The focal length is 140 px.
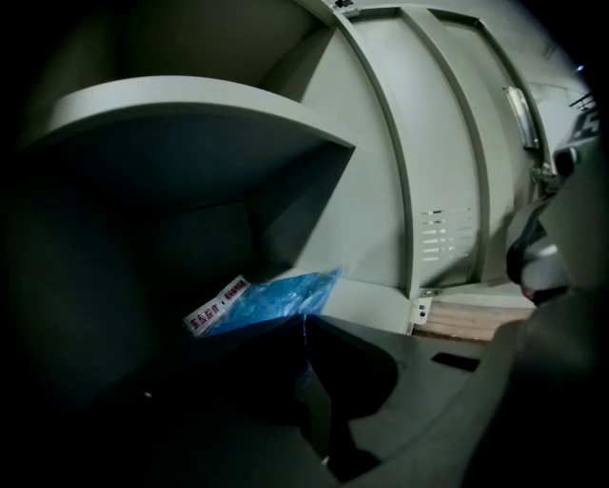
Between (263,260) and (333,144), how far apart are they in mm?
374

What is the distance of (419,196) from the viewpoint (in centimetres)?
13.1

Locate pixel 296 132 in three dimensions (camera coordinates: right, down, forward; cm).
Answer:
(-0.8, -10.8, 11.8)

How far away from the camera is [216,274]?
365 mm

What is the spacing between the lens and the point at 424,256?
0.477ft

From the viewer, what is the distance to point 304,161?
0.725ft

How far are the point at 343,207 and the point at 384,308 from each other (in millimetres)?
145

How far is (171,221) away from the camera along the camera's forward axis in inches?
10.87

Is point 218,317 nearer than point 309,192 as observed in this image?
Yes

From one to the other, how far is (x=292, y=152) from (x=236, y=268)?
359 millimetres

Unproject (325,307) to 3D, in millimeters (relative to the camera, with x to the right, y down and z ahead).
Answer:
(29, 85, 182)

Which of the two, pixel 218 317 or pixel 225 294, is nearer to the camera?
pixel 218 317

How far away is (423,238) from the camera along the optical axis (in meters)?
0.141

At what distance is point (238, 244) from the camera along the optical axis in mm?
407

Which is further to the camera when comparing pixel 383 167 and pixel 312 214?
pixel 312 214

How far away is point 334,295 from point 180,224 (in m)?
0.386

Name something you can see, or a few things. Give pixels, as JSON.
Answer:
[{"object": "crinkly blue plastic packet", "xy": [277, 297]}, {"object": "flat metal shelf", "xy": [189, 114]}]

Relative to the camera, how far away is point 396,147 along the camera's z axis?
0.122 metres
